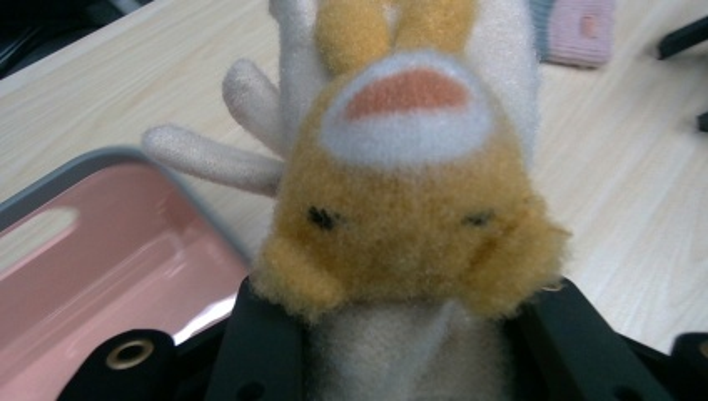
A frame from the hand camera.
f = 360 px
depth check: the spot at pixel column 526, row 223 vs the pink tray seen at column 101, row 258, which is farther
the pink tray seen at column 101, row 258
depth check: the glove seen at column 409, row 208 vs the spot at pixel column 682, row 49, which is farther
the spot at pixel column 682, row 49
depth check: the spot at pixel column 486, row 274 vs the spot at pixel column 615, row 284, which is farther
the spot at pixel column 615, row 284
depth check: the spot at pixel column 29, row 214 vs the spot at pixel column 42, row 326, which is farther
the spot at pixel column 42, row 326
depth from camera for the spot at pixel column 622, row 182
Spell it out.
twenty-eight centimetres
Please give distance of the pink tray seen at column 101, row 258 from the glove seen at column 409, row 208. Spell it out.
twenty-five centimetres
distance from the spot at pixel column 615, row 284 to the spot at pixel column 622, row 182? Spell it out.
nine centimetres
